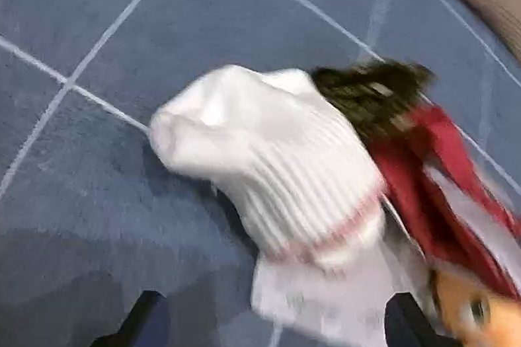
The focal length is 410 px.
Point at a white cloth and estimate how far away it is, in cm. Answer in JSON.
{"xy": [303, 182], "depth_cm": 14.7}
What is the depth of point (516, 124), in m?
0.335
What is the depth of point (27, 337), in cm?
12.1
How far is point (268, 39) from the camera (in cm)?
21.1
